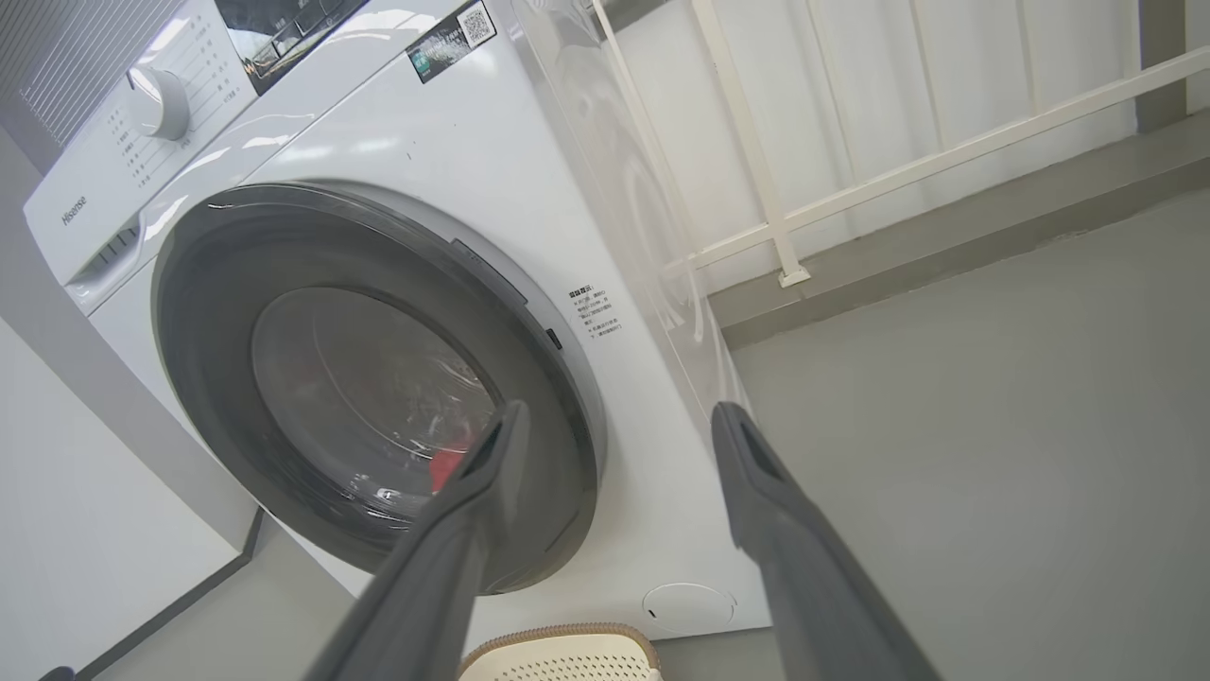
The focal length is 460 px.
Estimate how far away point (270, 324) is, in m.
0.47
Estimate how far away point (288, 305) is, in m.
0.45
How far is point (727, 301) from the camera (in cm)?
134.3
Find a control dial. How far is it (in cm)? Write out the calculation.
Position in the image: (157, 101)
Edges: (158, 69), (160, 138)
Size in pixels = √((160 - 158)² + (138 - 69)²) = 69 px
True size ≈ 5.3 cm
Depth = focal length · true size / size in pixels = 460 · 5.3 / 69 = 35.3 cm
